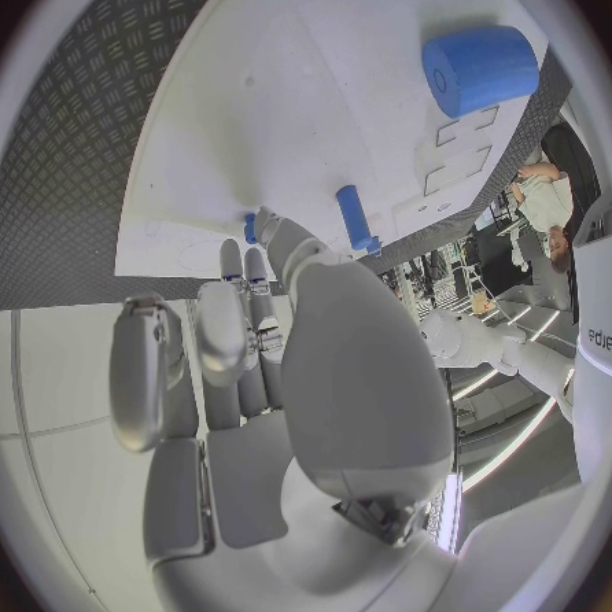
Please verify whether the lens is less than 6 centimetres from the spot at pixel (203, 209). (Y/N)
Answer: N.
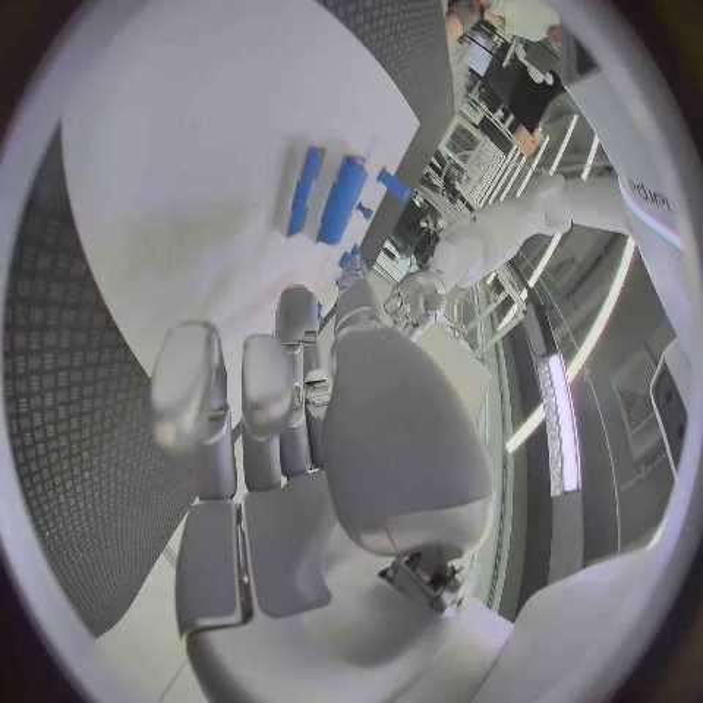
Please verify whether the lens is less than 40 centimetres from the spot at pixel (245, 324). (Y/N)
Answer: Y.
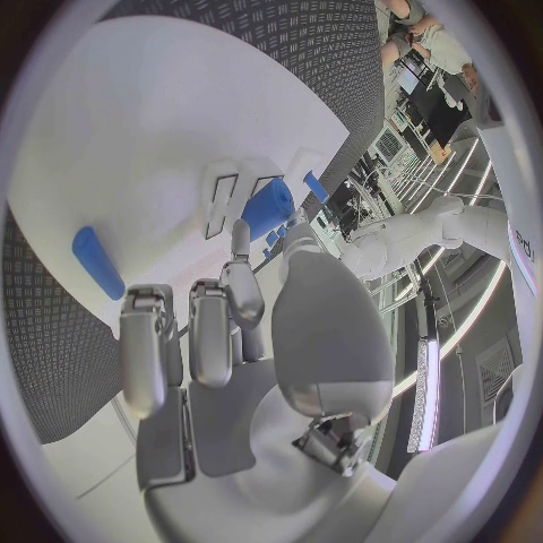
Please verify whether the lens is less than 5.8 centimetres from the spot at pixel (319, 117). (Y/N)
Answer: N.
